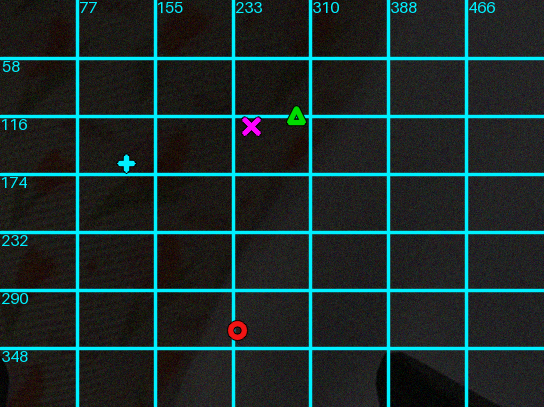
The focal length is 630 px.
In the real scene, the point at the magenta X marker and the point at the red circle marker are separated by 9.6 cm, point to point.
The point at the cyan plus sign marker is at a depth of 25.4 cm.
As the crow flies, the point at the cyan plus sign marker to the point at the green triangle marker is 7.5 cm.
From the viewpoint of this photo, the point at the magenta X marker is 26.6 cm away.
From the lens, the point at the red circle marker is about 29.3 cm away.
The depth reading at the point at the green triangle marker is 27.4 cm.
